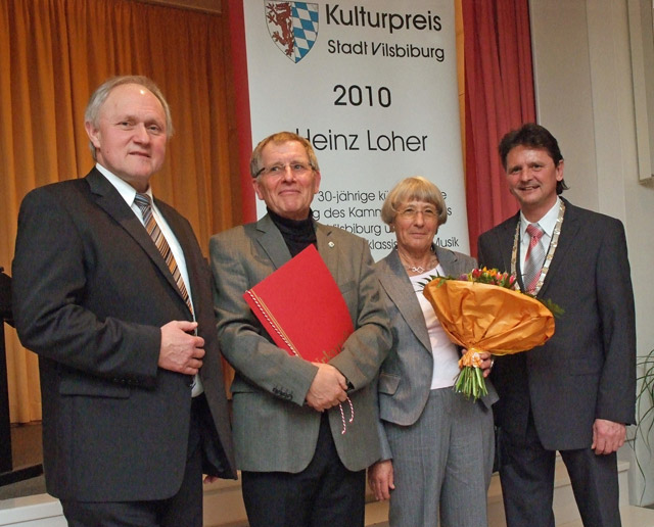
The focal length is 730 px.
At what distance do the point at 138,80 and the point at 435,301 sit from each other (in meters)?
1.12

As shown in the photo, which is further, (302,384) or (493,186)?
(493,186)

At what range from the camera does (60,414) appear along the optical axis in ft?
5.70

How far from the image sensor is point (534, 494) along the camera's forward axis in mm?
2621

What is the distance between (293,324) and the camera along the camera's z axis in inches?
85.4

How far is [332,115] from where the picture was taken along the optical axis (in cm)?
374

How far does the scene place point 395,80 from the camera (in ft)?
12.9

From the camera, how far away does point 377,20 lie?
12.8ft

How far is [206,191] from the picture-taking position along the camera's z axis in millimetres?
7156

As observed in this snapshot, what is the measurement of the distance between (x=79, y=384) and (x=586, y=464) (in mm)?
1723

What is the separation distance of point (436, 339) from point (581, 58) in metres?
2.76

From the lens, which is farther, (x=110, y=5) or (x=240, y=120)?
(x=110, y=5)

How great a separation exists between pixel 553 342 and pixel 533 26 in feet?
8.59

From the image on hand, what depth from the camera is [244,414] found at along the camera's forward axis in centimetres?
215

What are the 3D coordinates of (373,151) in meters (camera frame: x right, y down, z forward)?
(0.24, -0.59, 3.83)

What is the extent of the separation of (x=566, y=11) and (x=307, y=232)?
301 cm

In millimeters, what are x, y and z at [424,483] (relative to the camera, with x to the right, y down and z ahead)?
(322, 727, 2420)

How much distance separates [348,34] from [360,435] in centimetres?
235

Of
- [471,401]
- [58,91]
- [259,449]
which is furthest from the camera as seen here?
[58,91]

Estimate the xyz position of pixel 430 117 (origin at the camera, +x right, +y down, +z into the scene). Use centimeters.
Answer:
(57, -80, 401)

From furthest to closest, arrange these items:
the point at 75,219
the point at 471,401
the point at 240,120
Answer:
the point at 240,120, the point at 471,401, the point at 75,219

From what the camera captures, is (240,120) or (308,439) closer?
(308,439)

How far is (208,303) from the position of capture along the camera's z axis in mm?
2047
